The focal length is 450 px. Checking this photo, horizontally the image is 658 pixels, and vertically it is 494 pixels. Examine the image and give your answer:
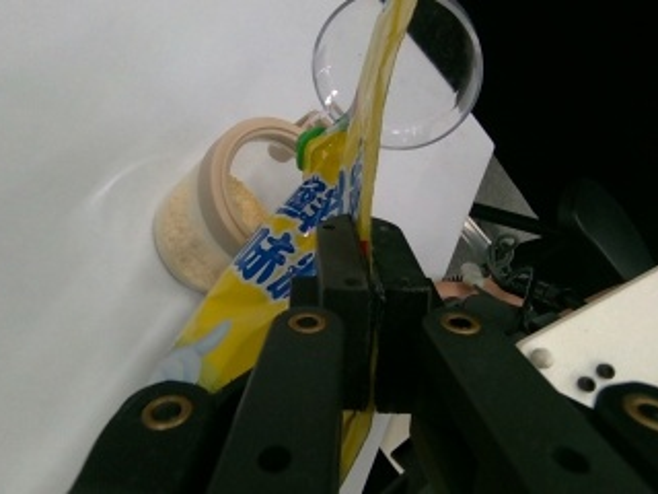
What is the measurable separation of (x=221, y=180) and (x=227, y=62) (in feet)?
0.562

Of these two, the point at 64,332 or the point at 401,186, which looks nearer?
the point at 64,332

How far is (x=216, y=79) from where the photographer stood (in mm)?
324

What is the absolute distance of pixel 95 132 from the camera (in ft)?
0.864

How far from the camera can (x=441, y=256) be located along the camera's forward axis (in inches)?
17.13

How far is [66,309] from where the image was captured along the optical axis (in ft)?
0.768

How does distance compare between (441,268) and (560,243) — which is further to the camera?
(560,243)

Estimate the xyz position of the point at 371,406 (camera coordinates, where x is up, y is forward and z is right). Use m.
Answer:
(-0.032, 0.089, 0.008)

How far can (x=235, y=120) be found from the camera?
326 mm

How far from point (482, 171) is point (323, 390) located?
19.27 inches

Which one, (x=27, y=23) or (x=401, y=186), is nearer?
(x=27, y=23)

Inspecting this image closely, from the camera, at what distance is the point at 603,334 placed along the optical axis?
0.469ft

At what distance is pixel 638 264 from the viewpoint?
0.457 m

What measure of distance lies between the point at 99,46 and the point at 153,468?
0.987ft

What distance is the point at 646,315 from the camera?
0.487ft

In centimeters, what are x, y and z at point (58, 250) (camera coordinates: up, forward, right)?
(-0.2, 23.8, -14.9)

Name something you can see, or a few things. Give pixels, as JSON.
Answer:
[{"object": "pouch", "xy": [299, 229]}, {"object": "clear round lid", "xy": [414, 77]}]

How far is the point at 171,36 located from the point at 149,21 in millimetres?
17
